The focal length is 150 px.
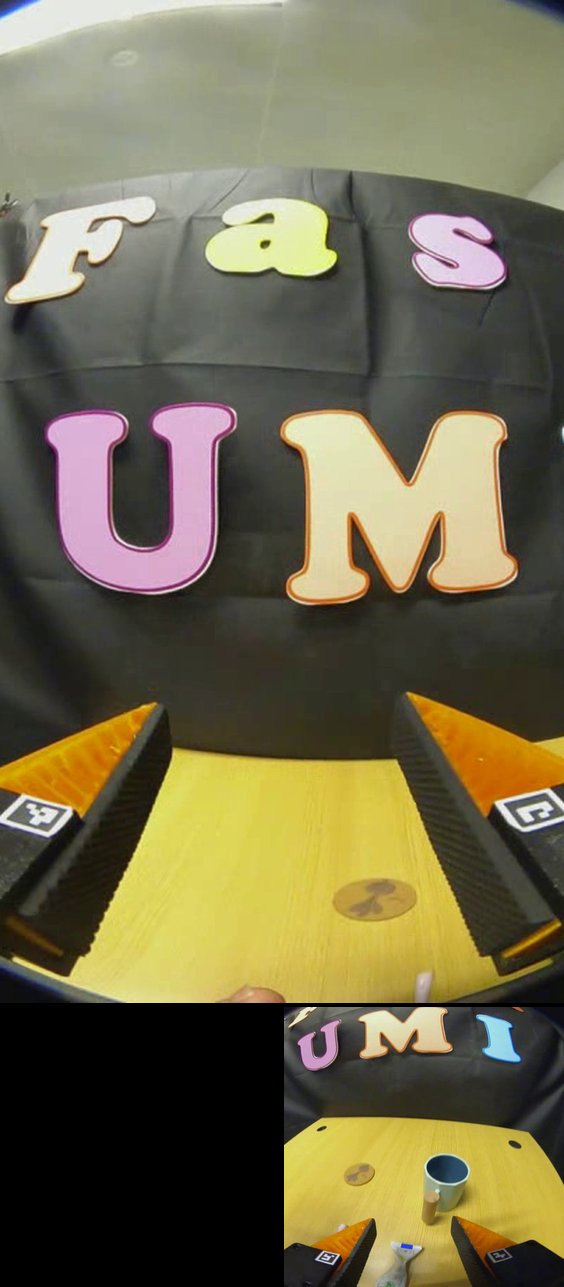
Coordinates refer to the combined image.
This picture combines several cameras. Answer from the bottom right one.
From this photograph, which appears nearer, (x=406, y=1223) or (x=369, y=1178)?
(x=406, y=1223)

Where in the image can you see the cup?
(445,1182)

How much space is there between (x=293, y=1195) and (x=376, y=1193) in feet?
0.86

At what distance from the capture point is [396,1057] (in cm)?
47.4

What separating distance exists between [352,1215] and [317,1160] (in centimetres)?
27.7

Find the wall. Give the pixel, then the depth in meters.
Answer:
(414, 1086), 0.558 meters

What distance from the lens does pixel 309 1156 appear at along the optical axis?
0.41 m

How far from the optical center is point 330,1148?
45.5cm

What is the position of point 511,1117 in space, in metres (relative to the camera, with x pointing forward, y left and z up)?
(0.588, -0.413, 0.161)

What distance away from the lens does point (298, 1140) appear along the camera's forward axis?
0.52 meters

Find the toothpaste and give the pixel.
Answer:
(395, 1275)

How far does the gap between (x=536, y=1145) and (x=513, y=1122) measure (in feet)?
0.58

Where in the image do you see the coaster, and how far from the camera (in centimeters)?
(359, 1174), 34.7 centimeters

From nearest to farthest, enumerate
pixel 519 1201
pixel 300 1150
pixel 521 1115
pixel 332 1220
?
pixel 332 1220
pixel 519 1201
pixel 300 1150
pixel 521 1115

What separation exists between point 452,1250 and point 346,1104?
0.75 m

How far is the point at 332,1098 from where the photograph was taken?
579mm

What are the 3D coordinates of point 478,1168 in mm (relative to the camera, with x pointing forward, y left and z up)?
(378, -149, -64)

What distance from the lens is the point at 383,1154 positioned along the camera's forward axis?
0.43m

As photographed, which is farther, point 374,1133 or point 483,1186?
point 374,1133

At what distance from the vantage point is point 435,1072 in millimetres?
512

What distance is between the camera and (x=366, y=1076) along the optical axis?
530mm
